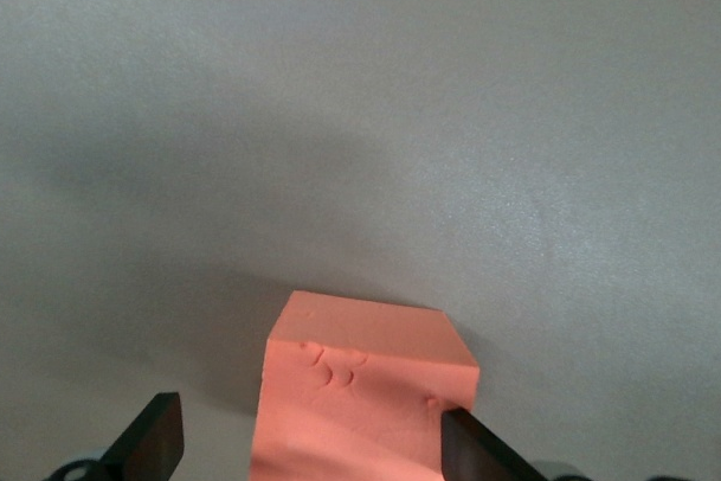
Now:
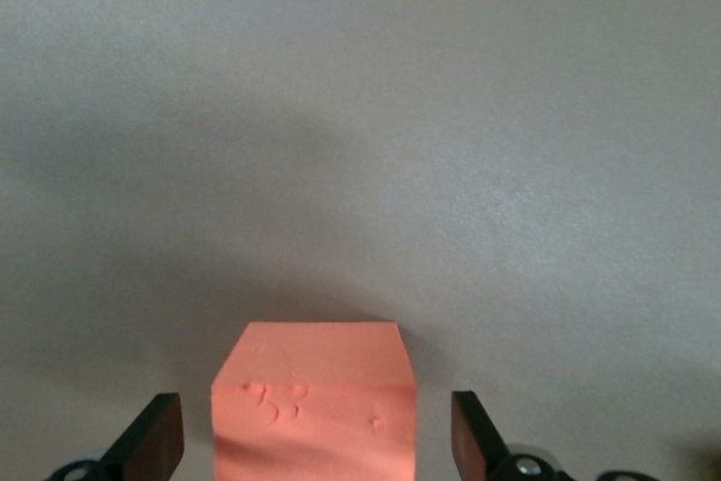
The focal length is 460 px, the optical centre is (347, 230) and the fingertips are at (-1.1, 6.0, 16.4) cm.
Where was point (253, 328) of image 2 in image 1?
[299, 296]
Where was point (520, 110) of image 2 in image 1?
[571, 90]
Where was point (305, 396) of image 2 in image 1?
[363, 362]
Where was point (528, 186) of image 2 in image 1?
[579, 169]
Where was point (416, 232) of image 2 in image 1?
[460, 215]
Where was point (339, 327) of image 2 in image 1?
[386, 307]
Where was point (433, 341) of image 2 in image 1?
[476, 330]
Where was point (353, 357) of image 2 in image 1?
[406, 334]
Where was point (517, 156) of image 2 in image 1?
[568, 138]
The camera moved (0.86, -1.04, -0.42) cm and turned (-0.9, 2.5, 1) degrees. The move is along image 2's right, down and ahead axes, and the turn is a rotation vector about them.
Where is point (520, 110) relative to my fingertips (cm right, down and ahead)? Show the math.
In image 1: (571, 90)
Lens distortion: small
With the camera's turn undone = (571, 90) rotated by (0.9, -2.5, -1) degrees = (545, 81)
Shift in y = 81 - 110 = -29 px
Pixels from centre = 81 - 230 = -149 px
Depth = (focal length * move down - pixels from centre * move ahead) / shift = (460 * (-1.04) - (-149) * (-0.42)) / (-29) = (-478.4 - 62.58) / (-29) = -540.98 / (-29) = 18.7 cm
Right of the camera = (x - centre x) * depth / focal length = (520 - 347) * 18.7 / 460 = 7.0 cm
Down from the camera = (y - centre y) * depth / focal length = (110 - 230) * 18.7 / 460 = -4.9 cm
Offset = (right, down, depth) - fingertips = (7.0, -4.9, 18.7) - (-1.1, 6.0, 16.4) = (8.1, -10.9, 2.3) cm
Between the fingers? no
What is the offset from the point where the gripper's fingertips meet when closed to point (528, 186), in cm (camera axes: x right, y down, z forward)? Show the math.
In image 1: (579, 169)
Lens distortion: small
With the camera's turn undone = (579, 169) rotated by (0.9, -2.5, -1) degrees = (554, 159)
Shift in y = 159 - 186 = -27 px
Pixels from centre = 159 - 230 = -71 px
Depth = (focal length * move down - pixels from centre * move ahead) / shift = (460 * (-1.04) - (-71) * (-0.42)) / (-27) = (-478.4 - 29.82) / (-27) = -508.22 / (-27) = 18.8 cm
Right of the camera = (x - centre x) * depth / focal length = (528 - 347) * 18.8 / 460 = 7.4 cm
Down from the camera = (y - centre y) * depth / focal length = (186 - 230) * 18.8 / 460 = -1.8 cm
Offset = (right, down, depth) - fingertips = (7.4, -1.8, 18.8) - (-1.1, 6.0, 16.4) = (8.5, -7.8, 2.4) cm
Between the fingers? no
